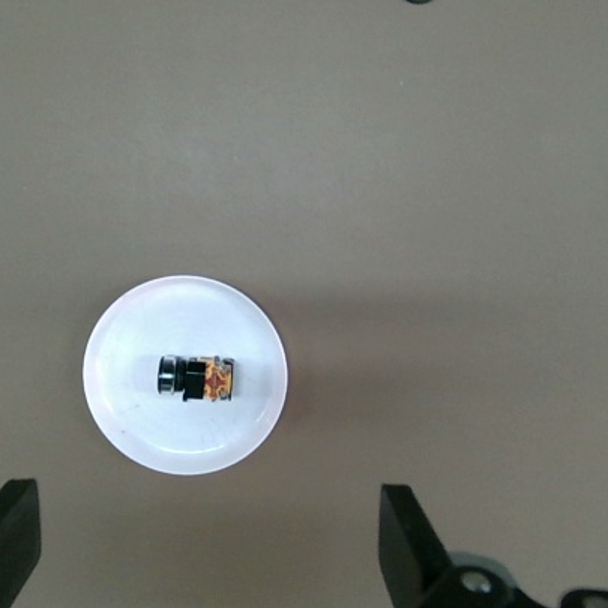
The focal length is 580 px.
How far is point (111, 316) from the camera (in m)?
0.523
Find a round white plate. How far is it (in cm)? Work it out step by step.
Pixel: (186, 316)
Opposite edges: (83, 375), (287, 375)
Size in the image = 287 - 83 = 204 px
Actual size ~ 18.6 cm
Distance from the camera = focal length * actual size / size in the image = 580 * 18.6 / 204 = 52.9 cm
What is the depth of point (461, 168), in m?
0.522
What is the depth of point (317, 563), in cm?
55.9
